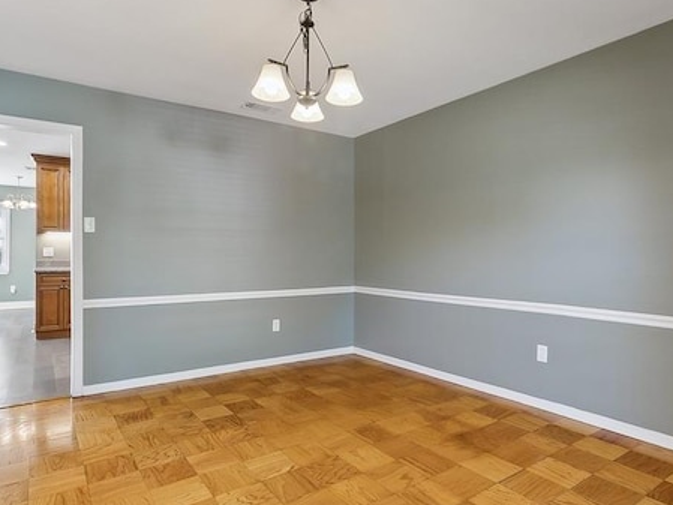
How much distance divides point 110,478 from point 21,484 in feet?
1.33

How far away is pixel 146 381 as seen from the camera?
147 inches

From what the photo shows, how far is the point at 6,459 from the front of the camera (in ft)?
7.94

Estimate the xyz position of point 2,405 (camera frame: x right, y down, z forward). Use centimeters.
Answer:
(-249, 114, 328)

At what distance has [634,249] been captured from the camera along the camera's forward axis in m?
2.65

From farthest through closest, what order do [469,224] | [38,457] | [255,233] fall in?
1. [255,233]
2. [469,224]
3. [38,457]

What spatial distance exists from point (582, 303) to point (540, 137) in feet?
4.03

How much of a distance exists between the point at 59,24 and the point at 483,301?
345 cm

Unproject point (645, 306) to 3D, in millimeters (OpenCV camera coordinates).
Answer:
(1875, 327, 2604)

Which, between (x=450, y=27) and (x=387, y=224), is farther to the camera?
(x=387, y=224)

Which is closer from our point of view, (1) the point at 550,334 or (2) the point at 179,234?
(1) the point at 550,334

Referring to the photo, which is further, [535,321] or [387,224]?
[387,224]

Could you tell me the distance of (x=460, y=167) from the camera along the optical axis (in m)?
3.77

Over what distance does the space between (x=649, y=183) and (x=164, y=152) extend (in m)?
3.63

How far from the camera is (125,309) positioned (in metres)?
3.66

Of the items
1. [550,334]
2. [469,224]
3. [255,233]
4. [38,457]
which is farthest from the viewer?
[255,233]

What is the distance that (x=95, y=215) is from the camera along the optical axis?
3543 mm

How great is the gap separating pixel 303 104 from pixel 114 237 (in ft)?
7.16

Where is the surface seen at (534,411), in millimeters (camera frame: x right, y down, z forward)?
(1431, 1148, 3101)

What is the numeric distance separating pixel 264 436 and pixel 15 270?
28.0 ft

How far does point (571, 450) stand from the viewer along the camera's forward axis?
8.17ft

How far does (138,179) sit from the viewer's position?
3726mm

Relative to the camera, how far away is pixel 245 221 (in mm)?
4271
